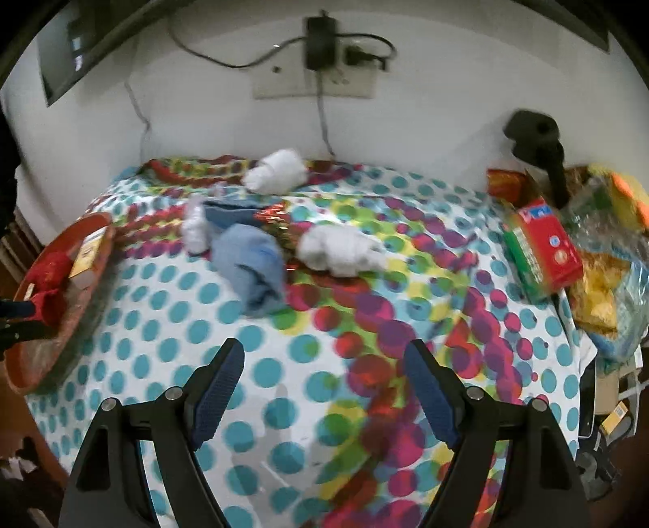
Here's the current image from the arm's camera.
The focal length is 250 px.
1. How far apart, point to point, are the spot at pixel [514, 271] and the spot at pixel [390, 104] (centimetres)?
26 cm
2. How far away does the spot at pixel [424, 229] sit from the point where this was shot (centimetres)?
26 cm
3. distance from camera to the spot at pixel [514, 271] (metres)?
0.22 m
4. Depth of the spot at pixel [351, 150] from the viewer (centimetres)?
33 cm
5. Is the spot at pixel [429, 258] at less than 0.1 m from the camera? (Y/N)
N
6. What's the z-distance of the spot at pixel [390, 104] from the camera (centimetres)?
26 cm
